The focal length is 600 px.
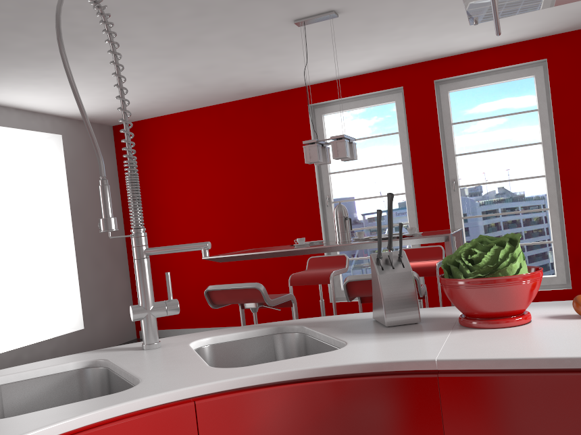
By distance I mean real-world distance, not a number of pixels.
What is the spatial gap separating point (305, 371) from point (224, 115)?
5.78m

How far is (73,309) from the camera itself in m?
6.41

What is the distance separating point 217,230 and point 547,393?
19.2 feet

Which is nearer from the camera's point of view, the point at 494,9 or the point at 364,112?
the point at 494,9

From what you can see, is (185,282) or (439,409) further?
(185,282)

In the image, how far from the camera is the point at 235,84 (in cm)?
593

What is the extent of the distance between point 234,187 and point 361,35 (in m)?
2.47

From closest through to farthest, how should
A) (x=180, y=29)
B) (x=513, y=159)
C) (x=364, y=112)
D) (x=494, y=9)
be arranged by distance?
(x=494, y=9) → (x=180, y=29) → (x=513, y=159) → (x=364, y=112)

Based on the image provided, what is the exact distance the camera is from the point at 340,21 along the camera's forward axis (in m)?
4.44

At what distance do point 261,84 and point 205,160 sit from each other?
1.22 meters

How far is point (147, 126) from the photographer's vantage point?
7058 mm

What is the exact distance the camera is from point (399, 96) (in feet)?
20.0

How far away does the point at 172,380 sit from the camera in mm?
1162

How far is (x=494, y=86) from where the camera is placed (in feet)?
19.0

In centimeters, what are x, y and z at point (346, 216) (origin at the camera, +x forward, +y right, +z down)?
(417, 39, -1)

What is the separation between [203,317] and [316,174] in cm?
212

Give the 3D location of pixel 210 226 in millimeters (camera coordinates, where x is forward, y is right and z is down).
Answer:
(6797, -912, 108)

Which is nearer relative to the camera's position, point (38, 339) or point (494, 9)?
point (494, 9)

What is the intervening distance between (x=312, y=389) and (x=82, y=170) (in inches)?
238

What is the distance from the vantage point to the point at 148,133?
278 inches

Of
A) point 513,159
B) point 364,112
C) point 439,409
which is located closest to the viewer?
point 439,409

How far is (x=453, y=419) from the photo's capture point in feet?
3.61

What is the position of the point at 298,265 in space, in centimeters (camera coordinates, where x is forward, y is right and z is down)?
(643, 8, 52)
